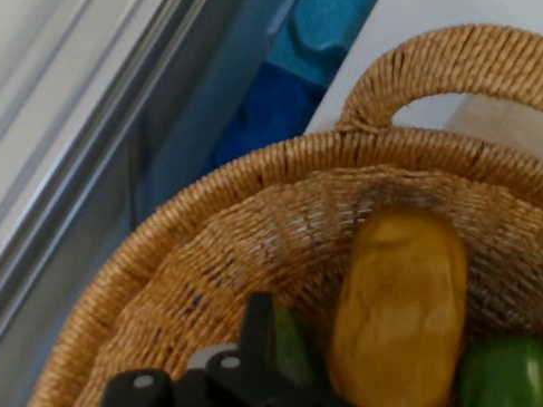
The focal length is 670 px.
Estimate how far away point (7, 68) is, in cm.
44.2
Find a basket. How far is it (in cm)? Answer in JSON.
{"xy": [268, 223], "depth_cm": 29.7}
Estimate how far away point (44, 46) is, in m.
0.444
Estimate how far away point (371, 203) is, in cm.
29.7
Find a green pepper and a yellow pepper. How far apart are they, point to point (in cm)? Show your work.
Green pepper: at (513, 374), depth ≈ 25.5 cm
Yellow pepper: at (399, 320), depth ≈ 25.6 cm
Offset in the image plane ≈ 4.7 cm
Depth offset = 25.6 − 25.5 = 0.1 cm
Straight-line distance = √(offset in the image plane² + depth offset²) = √(4.7² + 0.1²) = 4.7 cm
